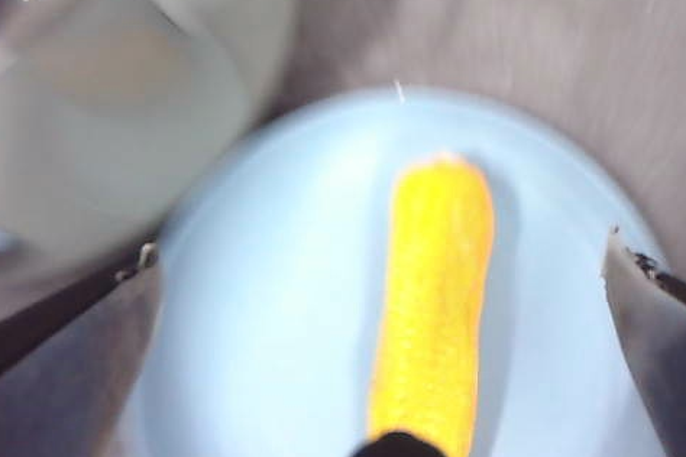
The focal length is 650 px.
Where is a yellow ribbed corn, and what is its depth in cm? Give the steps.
Location: (426, 370)
Opposite edges: (419, 437), (451, 157)
Size in pixels = sqrt((451 - 419)^2 + (437 - 157)^2) = 282 px
True size: about 9.9 cm
Depth = focal length * true size / size in pixels = 650 * 9.9 / 282 = 22.8 cm
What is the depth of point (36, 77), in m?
0.191
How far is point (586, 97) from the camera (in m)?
0.293
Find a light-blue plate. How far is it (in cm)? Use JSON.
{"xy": [249, 399], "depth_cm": 25.3}
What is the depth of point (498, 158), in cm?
27.4
